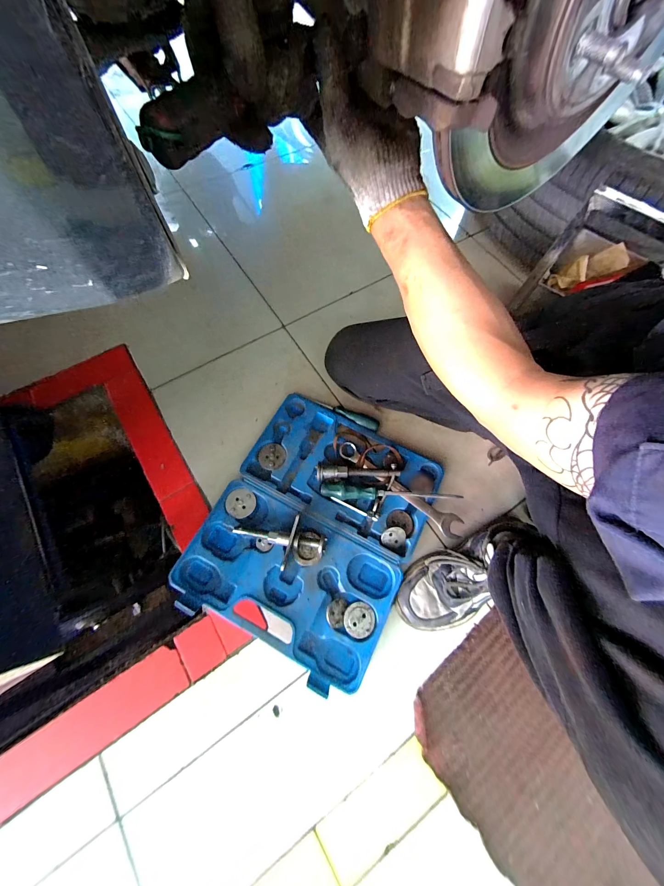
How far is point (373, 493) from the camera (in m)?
0.493
